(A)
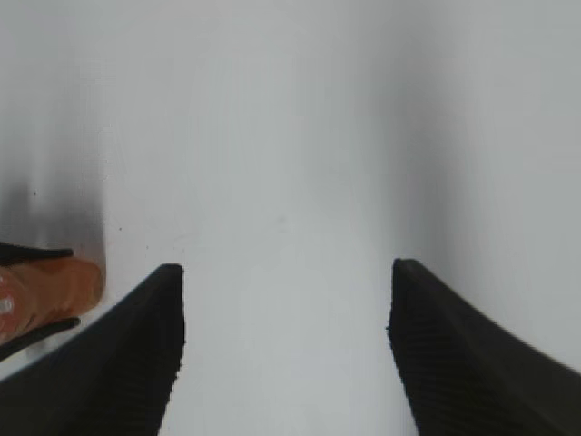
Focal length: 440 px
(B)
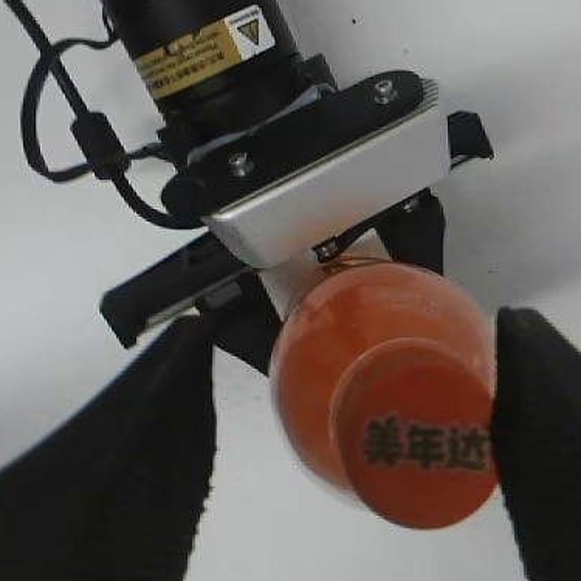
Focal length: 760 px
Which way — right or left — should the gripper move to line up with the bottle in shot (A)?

left

